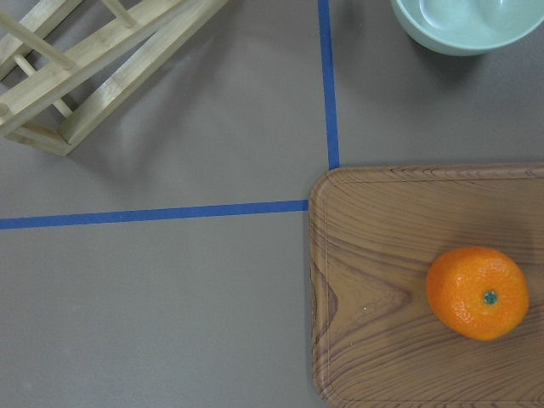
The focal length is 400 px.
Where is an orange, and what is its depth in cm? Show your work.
Location: (477, 286)
Endpoints: (478, 246), (478, 339)
Apparent span = 339 - 246 = 93 px
Physical span ~ 7.0 cm
Depth = focal length * physical span / apparent span = 400 * 7.0 / 93 = 30.1 cm
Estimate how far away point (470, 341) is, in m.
0.341
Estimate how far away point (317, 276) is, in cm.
35.2
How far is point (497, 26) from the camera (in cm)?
34.4
